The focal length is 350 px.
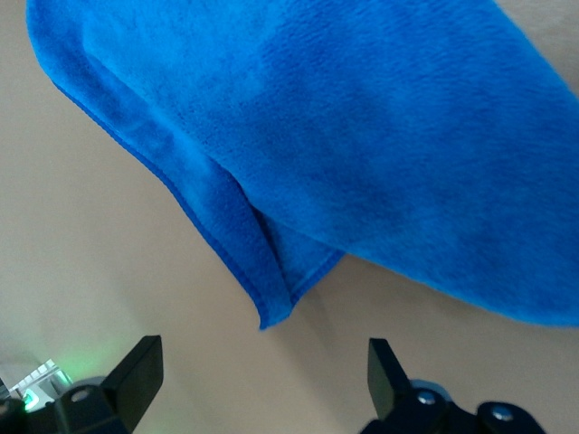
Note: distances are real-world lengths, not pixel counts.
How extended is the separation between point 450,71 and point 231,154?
10.7cm

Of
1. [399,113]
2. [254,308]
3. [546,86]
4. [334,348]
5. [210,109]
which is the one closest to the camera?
[546,86]

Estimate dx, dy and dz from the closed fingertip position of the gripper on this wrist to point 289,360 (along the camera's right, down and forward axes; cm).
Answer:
(0.9, 3.7, 7.5)

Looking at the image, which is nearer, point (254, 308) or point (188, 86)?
point (188, 86)

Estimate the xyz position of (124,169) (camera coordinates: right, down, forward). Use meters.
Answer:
(-0.124, -0.036, 0.259)

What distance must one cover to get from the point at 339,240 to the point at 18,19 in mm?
294

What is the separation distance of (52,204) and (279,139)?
0.269 m

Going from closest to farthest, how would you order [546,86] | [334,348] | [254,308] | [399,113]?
[546,86], [399,113], [334,348], [254,308]

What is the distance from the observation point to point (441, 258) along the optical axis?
0.525 ft

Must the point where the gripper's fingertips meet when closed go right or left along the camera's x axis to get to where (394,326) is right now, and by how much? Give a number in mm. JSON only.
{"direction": "right", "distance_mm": 67}

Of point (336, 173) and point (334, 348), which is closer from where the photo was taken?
point (336, 173)

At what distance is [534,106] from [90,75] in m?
0.255

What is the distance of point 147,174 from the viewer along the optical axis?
0.813 ft

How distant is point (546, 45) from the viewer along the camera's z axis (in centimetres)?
12.4

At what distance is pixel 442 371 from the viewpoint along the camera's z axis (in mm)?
185

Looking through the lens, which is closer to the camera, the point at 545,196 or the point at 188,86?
the point at 545,196

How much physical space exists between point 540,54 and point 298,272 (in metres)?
0.149

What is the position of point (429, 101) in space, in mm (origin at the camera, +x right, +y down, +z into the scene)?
(57, -49, 145)

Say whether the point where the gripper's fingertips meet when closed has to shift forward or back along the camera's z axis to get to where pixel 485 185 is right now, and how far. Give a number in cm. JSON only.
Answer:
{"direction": "back", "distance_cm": 2.0}

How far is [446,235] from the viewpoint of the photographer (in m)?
0.156

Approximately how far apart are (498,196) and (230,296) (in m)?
0.177

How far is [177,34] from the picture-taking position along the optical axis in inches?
7.49

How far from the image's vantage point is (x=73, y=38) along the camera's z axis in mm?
234

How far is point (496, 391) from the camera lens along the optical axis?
175 mm

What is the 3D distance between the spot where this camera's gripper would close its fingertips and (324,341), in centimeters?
6.5

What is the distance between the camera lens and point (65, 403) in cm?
10.0

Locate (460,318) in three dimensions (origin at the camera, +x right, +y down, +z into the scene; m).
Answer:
(0.083, 0.050, 0.172)
